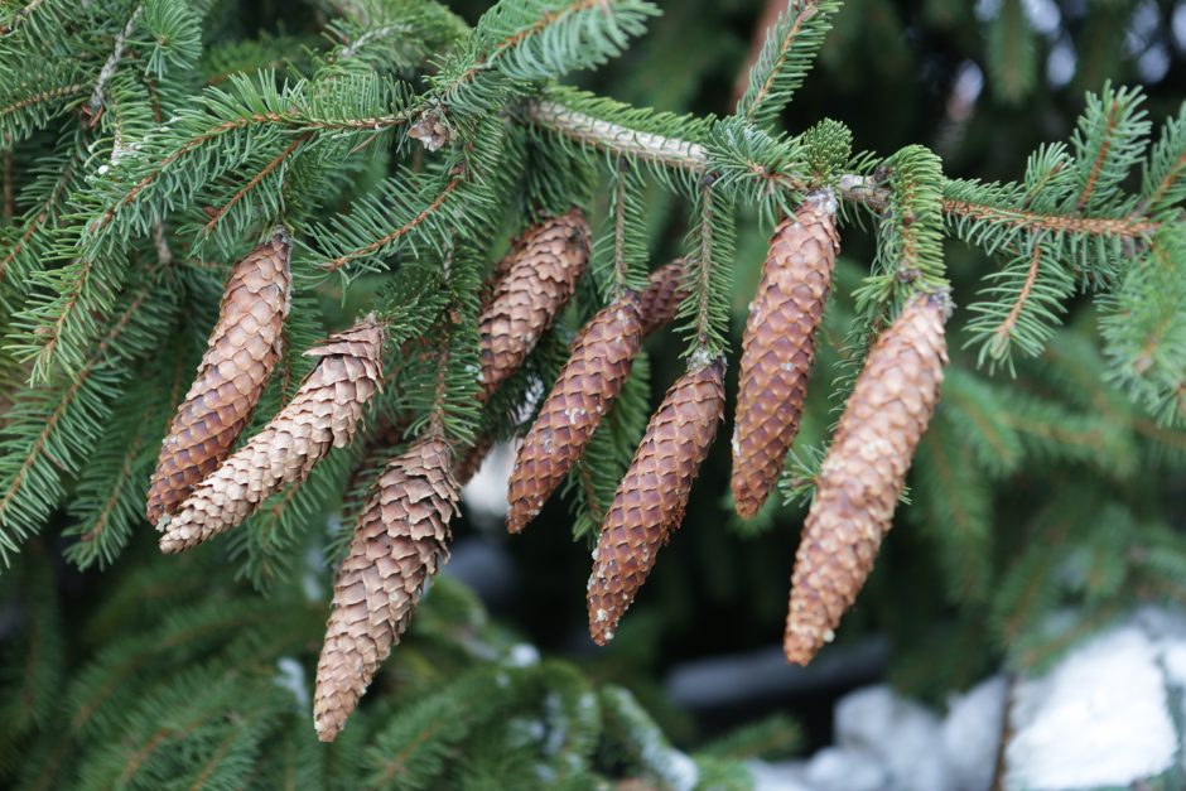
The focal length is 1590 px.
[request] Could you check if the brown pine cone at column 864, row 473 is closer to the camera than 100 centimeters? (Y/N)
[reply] Y
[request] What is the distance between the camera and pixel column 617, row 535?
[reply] 56 centimeters
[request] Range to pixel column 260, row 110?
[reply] 56 centimeters
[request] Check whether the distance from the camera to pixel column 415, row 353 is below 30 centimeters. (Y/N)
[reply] N
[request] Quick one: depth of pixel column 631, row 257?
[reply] 61 centimeters
